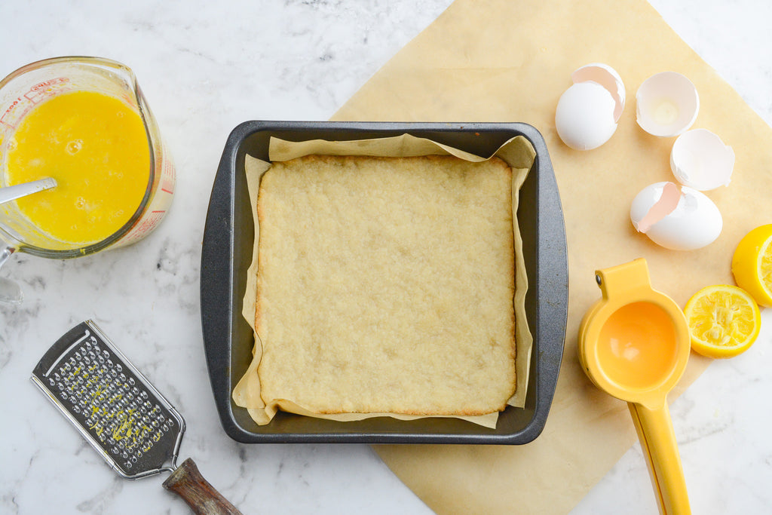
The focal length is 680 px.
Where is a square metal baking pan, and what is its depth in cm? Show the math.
Pixel: (380, 430)
Edges: (200, 282), (565, 294)
Apparent size = √((565 - 200)² + (294 - 282)²) = 365 px
Real size ≈ 23.8 cm
Distance from the camera = focal length × real size / apparent size = 680 × 23.8 / 365 = 44.3 cm
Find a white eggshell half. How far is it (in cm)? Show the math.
Pixel: (680, 220)
Edges: (632, 205), (720, 230)
Apparent size = √((720 - 632)² + (230 - 205)²) = 91 px
Real size ≈ 6.3 cm
Distance from the camera = focal length × real size / apparent size = 680 × 6.3 / 91 = 47.1 cm
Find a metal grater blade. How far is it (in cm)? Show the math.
Pixel: (111, 403)
Edges: (56, 344), (171, 470)
Apparent size = √((171 - 56)² + (470 - 344)²) = 171 px
Real size ≈ 12.2 cm
Distance from the camera = focal length × real size / apparent size = 680 × 12.2 / 171 = 48.5 cm
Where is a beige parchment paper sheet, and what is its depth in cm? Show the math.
Pixel: (386, 148)
Edges: (233, 391), (534, 155)
Apparent size = √((534 - 233)² + (391 - 155)²) = 382 px
Real size ≈ 25.6 cm
Distance from the camera = focal length × real size / apparent size = 680 × 25.6 / 382 = 45.6 cm
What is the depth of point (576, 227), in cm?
48.6
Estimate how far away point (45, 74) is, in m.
0.44
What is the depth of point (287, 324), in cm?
46.4
